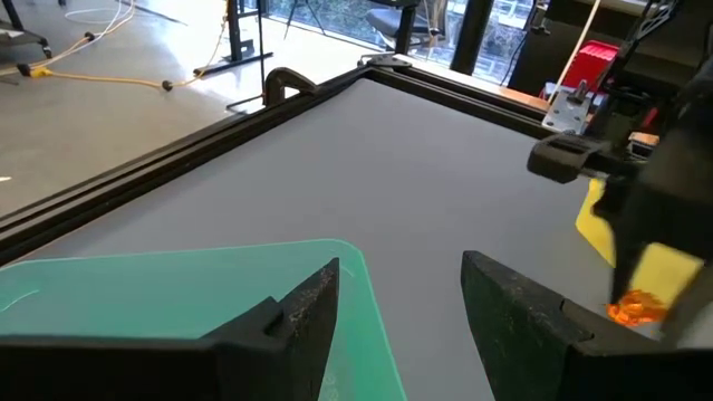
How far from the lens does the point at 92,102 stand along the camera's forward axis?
6.797 ft

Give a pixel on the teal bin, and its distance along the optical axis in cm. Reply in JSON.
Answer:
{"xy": [189, 279], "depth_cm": 20.8}

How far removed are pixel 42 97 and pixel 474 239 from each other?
2.633 metres

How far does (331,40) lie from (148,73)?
1624 mm

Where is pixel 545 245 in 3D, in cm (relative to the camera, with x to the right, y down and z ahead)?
(17.5, 4.2, 33.3)

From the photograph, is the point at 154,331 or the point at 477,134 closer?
the point at 154,331

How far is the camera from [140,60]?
2.582 metres

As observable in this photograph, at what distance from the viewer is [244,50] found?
111.90 inches

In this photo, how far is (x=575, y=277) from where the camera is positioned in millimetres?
305

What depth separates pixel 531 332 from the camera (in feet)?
0.227

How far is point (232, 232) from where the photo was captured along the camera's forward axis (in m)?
0.301

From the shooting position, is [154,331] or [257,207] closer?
[154,331]

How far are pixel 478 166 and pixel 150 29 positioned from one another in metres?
3.589

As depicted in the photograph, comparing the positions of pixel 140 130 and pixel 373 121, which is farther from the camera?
pixel 140 130

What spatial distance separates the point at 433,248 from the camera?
1.028 ft

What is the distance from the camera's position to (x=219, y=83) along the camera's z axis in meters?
2.448

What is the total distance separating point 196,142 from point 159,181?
58 mm

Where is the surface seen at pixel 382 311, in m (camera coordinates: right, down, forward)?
(0.018, 0.079, 0.257)
